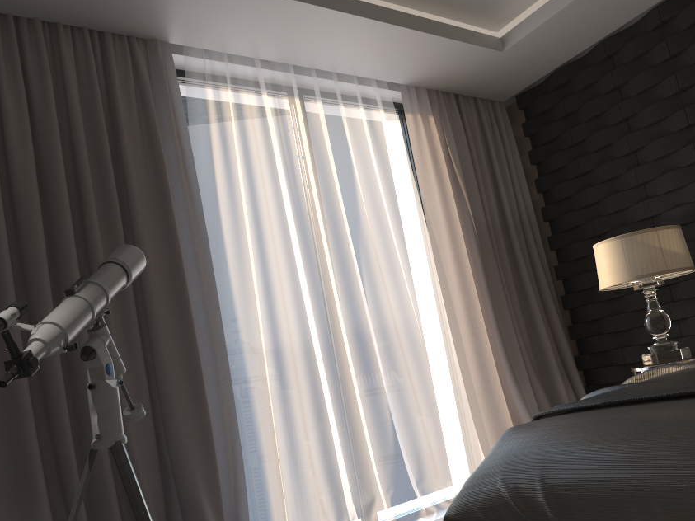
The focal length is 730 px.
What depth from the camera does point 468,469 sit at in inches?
159

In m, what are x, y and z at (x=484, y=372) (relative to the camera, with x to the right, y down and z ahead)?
(0.80, 0.65, 4.18)

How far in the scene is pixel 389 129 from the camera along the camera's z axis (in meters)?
4.33

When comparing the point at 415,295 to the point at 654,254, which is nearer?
the point at 654,254

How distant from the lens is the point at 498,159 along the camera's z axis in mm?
4839

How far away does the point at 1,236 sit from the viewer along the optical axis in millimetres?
2765

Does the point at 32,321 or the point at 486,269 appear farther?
the point at 486,269

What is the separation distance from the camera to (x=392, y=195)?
13.7 ft

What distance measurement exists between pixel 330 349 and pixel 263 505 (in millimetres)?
817

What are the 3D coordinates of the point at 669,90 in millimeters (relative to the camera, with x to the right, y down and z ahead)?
(1757, -931, 3849)

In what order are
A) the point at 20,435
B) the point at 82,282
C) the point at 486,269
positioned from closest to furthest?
the point at 82,282 → the point at 20,435 → the point at 486,269

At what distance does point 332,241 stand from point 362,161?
1.80ft

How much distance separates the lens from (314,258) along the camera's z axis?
12.1 ft

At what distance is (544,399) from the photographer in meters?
4.28

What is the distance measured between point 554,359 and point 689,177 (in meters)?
1.34

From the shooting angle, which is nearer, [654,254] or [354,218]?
[654,254]

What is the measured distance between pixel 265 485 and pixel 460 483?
4.11ft

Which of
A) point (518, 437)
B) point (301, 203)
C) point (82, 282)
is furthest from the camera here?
point (301, 203)

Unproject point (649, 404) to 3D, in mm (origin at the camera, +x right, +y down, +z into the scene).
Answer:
(775, 370, 1815)

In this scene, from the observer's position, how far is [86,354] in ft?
7.32

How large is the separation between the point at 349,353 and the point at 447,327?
31.0 inches

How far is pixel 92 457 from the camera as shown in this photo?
7.30 ft

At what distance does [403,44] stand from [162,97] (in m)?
1.32
